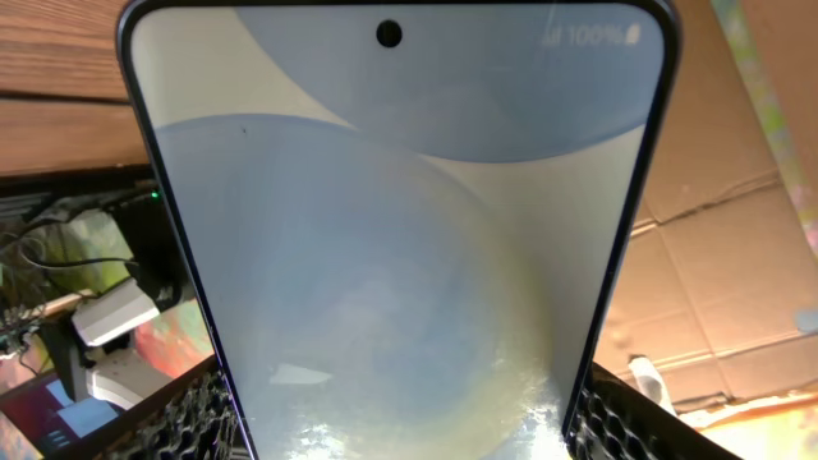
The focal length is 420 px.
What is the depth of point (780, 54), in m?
0.680
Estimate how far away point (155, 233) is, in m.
0.449
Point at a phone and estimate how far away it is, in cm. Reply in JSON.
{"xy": [401, 142], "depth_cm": 6.2}
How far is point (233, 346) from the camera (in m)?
0.080
